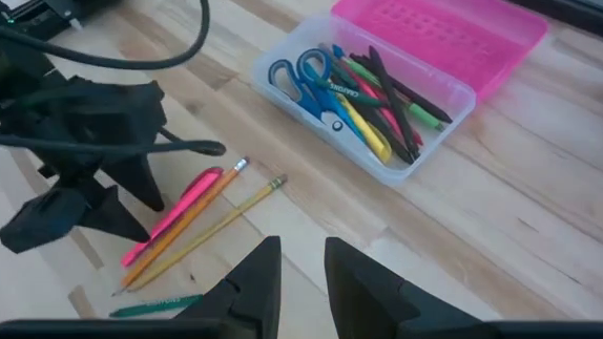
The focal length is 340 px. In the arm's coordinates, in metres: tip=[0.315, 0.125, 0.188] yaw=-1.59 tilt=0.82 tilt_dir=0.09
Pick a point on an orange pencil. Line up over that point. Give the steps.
Orange pencil: at (191, 214)
Going straight down, the gripper lands at: (308, 316)
Gap right in the picture ≈ -0.115 m
Gap up in the picture ≈ 0.101 m
Picture right, in the arm's axes = (cos(yaw), sin(yaw)) = (cos(-1.59), sin(-1.59)) = (-0.019, -1.000)
Picture up, in the arm's axes = (-sin(yaw), cos(yaw)) = (1.000, -0.019)
Move = gap right * picture right + gap up * picture up = -0.115 * (-0.019, -1.000) + 0.101 * (1.000, -0.019) = (0.103, 0.113) m
New position = tip + move = (0.315, 0.125) + (0.103, 0.113) = (0.418, 0.238) m
Length of the move = sqrt(0.103^2 + 0.113^2) = 0.153 m
Lined up before the move (within 0.02 m)? 0.153 >= 0.02, so no
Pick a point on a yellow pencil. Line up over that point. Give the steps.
Yellow pencil: at (154, 272)
Going straight down, the gripper lands at: (308, 316)
Gap right in the picture ≈ -0.146 m
Gap up in the picture ≈ 0.041 m
Picture right, in the arm's axes = (cos(yaw), sin(yaw)) = (cos(-1.59), sin(-1.59)) = (-0.019, -1.000)
Picture up, in the arm's axes = (-sin(yaw), cos(yaw)) = (1.000, -0.019)
Move = gap right * picture right + gap up * picture up = -0.146 * (-0.019, -1.000) + 0.041 * (1.000, -0.019) = (0.044, 0.145) m
New position = tip + move = (0.315, 0.125) + (0.044, 0.145) = (0.359, 0.270) m
Length of the move = sqrt(0.044^2 + 0.145^2) = 0.152 m
Lined up before the move (within 0.02 m)? 0.152 >= 0.02, so no
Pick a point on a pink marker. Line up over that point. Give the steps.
Pink marker: at (208, 177)
Going straight down, the gripper lands at: (308, 316)
Gap right in the picture ≈ -0.100 m
Gap up in the picture ≈ 0.141 m
Picture right, in the arm's axes = (cos(yaw), sin(yaw)) = (cos(-1.59), sin(-1.59)) = (-0.019, -1.000)
Picture up, in the arm's axes = (-sin(yaw), cos(yaw)) = (1.000, -0.019)
Move = gap right * picture right + gap up * picture up = -0.100 * (-0.019, -1.000) + 0.141 * (1.000, -0.019) = (0.143, 0.097) m
New position = tip + move = (0.315, 0.125) + (0.143, 0.097) = (0.458, 0.222) m
Length of the move = sqrt(0.143^2 + 0.097^2) = 0.173 m
Lined up before the move (within 0.02 m)? 0.173 >= 0.02, so no
